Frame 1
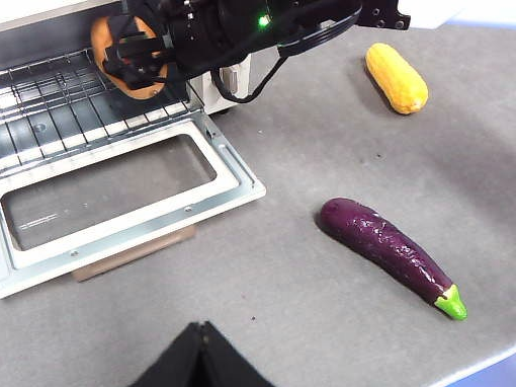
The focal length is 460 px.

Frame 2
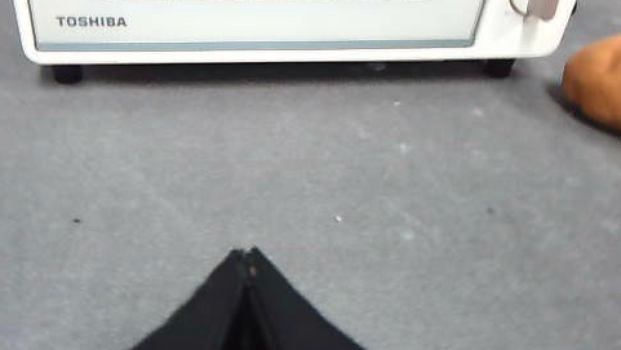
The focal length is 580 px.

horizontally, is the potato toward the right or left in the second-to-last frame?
left
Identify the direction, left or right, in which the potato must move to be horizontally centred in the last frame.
left
